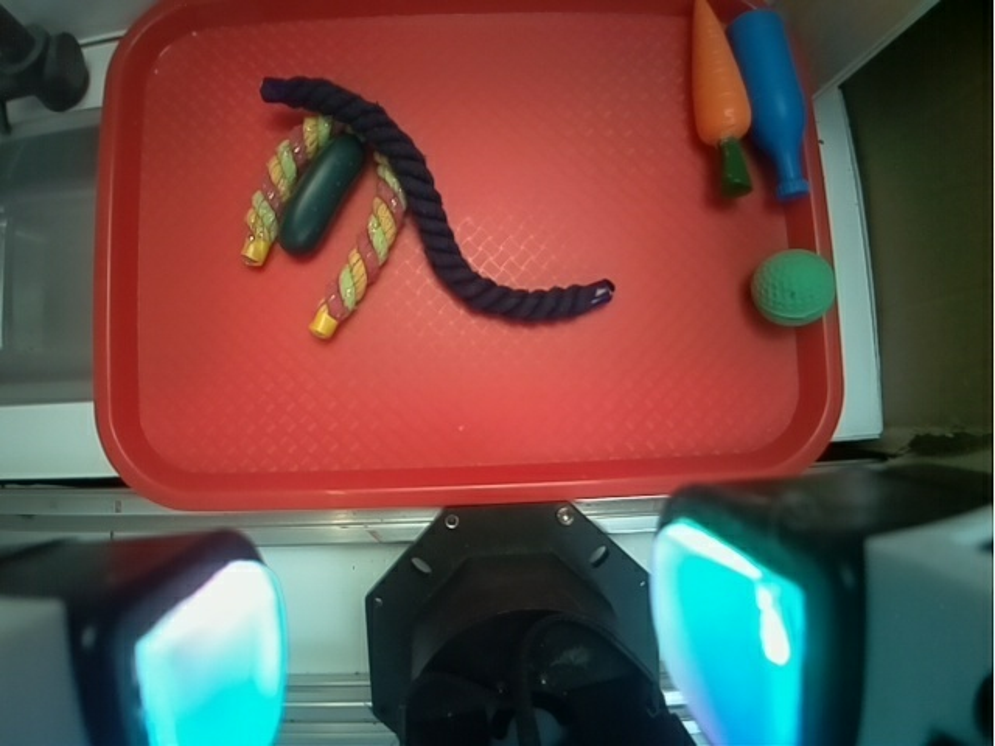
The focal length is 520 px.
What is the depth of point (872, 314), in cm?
29.4
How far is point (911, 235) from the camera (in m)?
0.265
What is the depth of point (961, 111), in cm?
22.1
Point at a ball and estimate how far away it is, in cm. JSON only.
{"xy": [795, 288], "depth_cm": 25.2}
